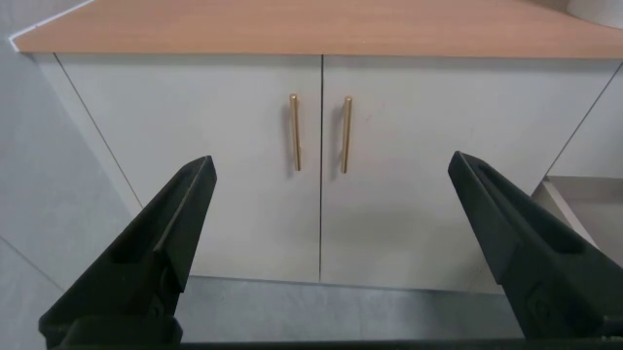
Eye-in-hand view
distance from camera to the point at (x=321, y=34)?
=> 38 cm
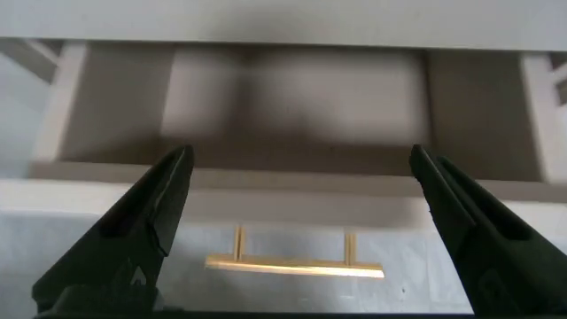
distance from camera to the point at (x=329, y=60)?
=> 33 cm
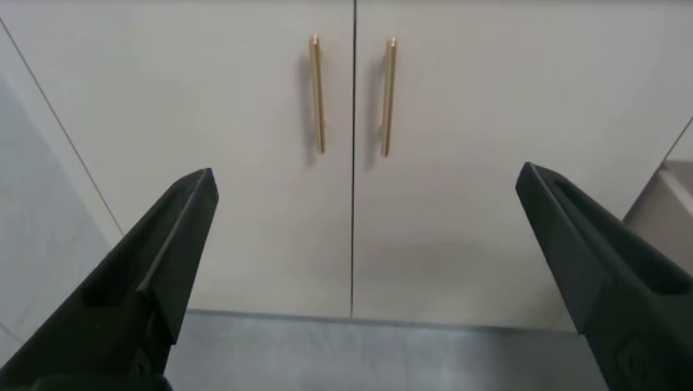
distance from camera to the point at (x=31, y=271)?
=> 52 cm
